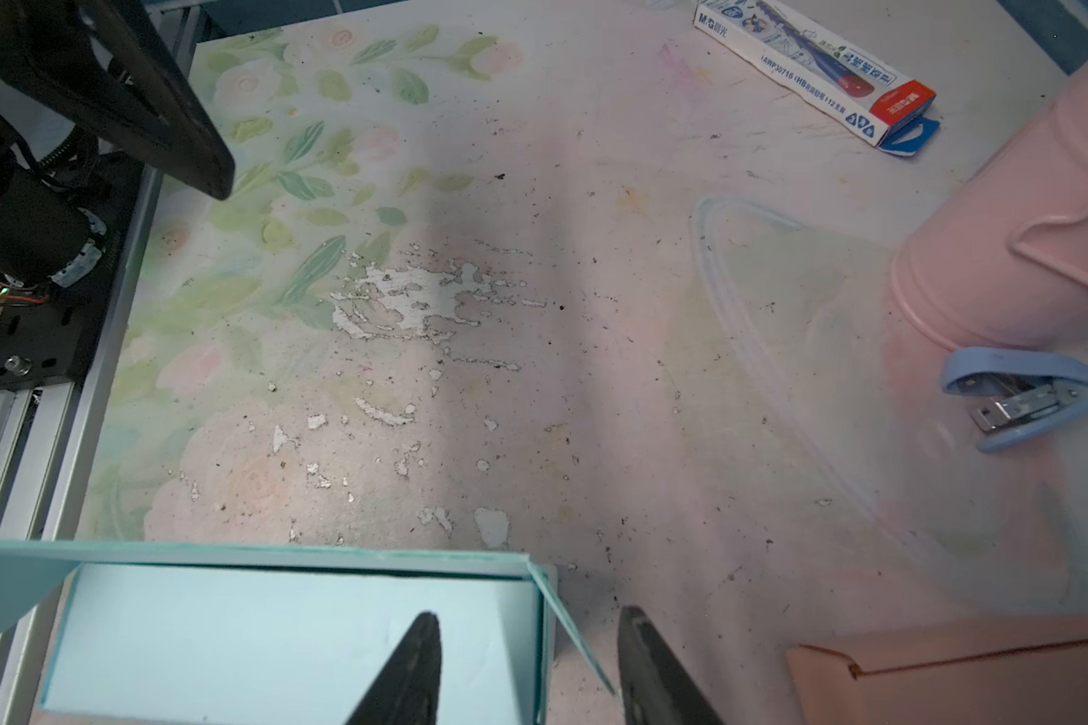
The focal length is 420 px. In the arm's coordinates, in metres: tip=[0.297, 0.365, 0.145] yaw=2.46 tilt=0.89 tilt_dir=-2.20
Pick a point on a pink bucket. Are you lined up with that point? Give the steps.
Pink bucket: pixel (1000, 273)
Where the gripper would land if lowered straight down: (523, 626)
Gap right in the picture ≈ 0.228 m
Gap up in the picture ≈ 0.138 m
Picture right, in the arm's axes = (cos(yaw), sin(yaw)) = (cos(2.46), sin(2.46)) = (-0.777, 0.630)
Picture up, in the arm's axes = (-sin(yaw), cos(yaw)) = (-0.630, -0.777)
Move = gap right × picture right + gap up × picture up = 0.228 × (-0.777, 0.630) + 0.138 × (-0.630, -0.777) = (-0.264, 0.036) m
Goal = tip + move = (0.297, 0.365) + (-0.264, 0.036) = (0.033, 0.401) m
Length of the move = √((-0.264)² + 0.036²) = 0.266 m
Lined up (within 0.02 m)? 0.266 ≥ 0.02, so no
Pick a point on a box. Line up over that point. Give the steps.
Box: pixel (834, 73)
Where the gripper would land if lowered straight down: (523, 626)
Gap right in the picture ≈ 0.225 m
Gap up in the picture ≈ 0.333 m
Picture right, in the arm's axes = (cos(yaw), sin(yaw)) = (cos(2.46), sin(2.46)) = (-0.777, 0.630)
Picture up, in the arm's axes = (-sin(yaw), cos(yaw)) = (-0.630, -0.777)
Move = gap right × picture right + gap up × picture up = 0.225 × (-0.777, 0.630) + 0.333 × (-0.630, -0.777) = (-0.385, -0.117) m
Goal = tip + move = (0.297, 0.365) + (-0.385, -0.117) = (-0.088, 0.248) m
Length of the move = √((-0.385)² + (-0.117)²) = 0.402 m
Lined up already (within 0.02 m)? 0.402 ≥ 0.02, so no
